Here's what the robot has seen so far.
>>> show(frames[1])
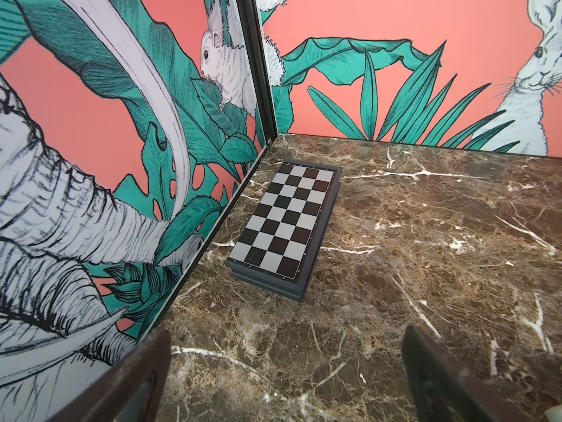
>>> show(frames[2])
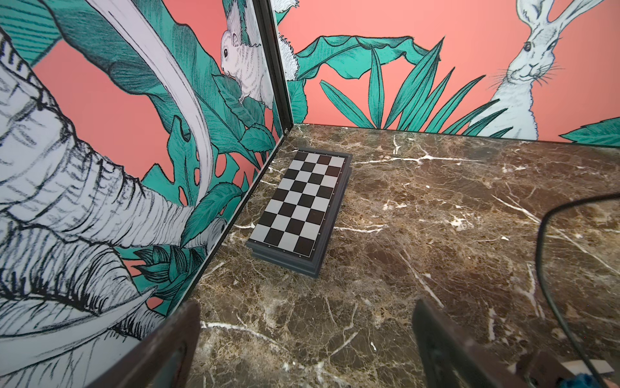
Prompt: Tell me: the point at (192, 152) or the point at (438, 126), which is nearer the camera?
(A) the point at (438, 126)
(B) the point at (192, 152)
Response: (B)

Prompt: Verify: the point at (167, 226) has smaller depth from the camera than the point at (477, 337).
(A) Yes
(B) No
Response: (B)

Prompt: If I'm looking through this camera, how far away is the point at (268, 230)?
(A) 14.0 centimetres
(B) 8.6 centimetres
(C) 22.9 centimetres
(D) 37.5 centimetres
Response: (D)

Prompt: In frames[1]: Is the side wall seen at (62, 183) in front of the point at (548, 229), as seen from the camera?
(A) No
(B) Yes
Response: (B)

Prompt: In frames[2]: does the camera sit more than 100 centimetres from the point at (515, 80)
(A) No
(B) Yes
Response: (A)

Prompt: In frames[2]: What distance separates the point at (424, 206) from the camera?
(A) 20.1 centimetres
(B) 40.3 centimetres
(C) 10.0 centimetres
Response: (B)

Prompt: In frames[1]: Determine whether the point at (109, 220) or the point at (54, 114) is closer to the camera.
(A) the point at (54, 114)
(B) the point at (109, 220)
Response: (A)

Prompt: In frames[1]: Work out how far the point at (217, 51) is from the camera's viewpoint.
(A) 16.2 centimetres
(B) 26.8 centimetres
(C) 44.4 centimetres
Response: (C)

